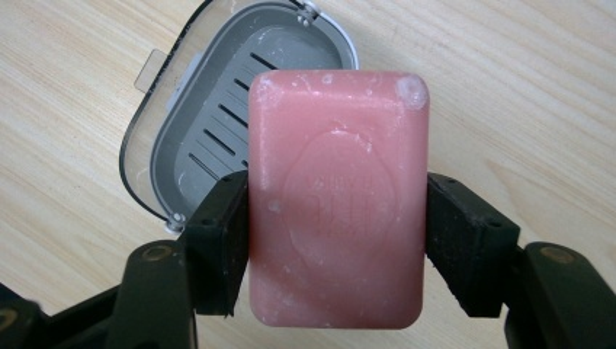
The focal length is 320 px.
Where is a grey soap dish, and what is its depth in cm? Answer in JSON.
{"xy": [244, 38], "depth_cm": 17.2}
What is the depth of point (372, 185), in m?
0.08
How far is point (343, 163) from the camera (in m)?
0.08
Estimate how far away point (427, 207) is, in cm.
9.0
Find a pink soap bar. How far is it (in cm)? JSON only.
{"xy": [339, 127], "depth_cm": 8.1}
